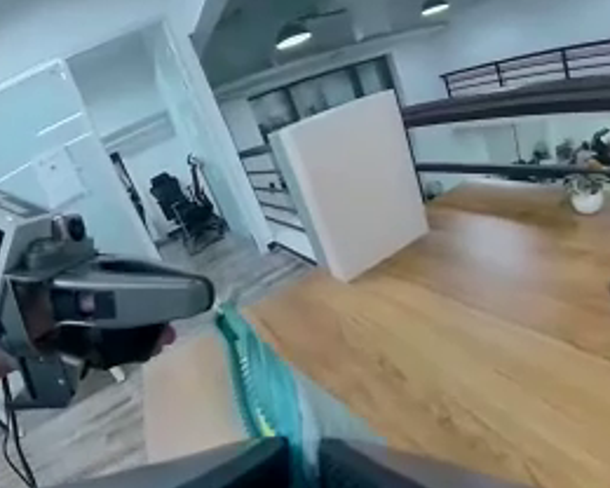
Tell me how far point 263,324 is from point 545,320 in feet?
1.594

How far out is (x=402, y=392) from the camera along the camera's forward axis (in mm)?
410

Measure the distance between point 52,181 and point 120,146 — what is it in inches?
98.16

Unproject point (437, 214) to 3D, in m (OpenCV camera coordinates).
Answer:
(0.328, -0.074, 0.848)

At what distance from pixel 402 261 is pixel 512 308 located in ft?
0.876

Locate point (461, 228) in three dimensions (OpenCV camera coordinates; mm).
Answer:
(339, -35, 734)

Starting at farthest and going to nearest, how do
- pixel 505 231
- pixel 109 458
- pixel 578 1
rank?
pixel 578 1
pixel 109 458
pixel 505 231

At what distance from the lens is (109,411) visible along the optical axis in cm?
196.4

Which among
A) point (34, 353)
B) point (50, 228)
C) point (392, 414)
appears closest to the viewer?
point (34, 353)

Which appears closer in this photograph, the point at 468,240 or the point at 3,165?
the point at 468,240

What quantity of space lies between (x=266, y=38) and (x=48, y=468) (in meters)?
5.352

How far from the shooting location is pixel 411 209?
745mm

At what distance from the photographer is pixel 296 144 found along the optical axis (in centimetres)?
61.0

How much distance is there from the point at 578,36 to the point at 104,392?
7.141 m

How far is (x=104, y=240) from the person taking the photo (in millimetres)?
2816

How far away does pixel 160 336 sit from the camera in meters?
0.266

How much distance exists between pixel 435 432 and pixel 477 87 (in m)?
7.417

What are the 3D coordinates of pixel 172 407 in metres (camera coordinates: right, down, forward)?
(-0.224, 0.272, 0.543)

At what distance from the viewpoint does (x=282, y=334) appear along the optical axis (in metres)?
0.625

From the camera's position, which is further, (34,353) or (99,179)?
(99,179)

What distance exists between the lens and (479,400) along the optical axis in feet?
1.169

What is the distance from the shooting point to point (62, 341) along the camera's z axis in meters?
0.226

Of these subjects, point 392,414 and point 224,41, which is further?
point 224,41
